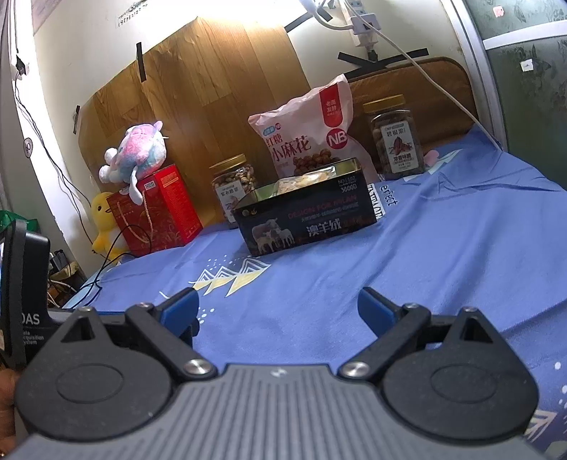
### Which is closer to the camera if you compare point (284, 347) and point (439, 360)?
Point (439, 360) is closest.

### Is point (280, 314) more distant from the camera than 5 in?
yes

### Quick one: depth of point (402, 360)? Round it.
2 in.

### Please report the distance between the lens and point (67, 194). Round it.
Maybe 30 in.

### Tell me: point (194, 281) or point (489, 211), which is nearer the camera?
Point (489, 211), it seems.

